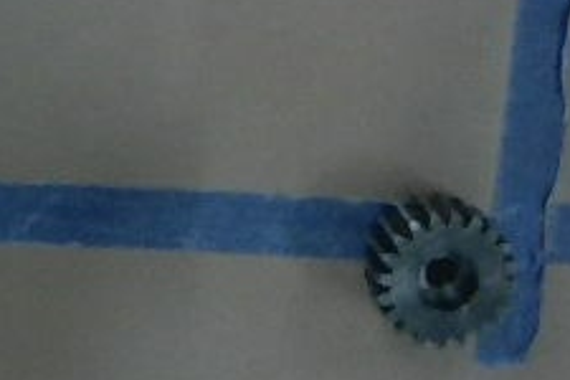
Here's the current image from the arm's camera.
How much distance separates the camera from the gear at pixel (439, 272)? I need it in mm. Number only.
182

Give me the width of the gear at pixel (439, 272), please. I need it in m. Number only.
0.021

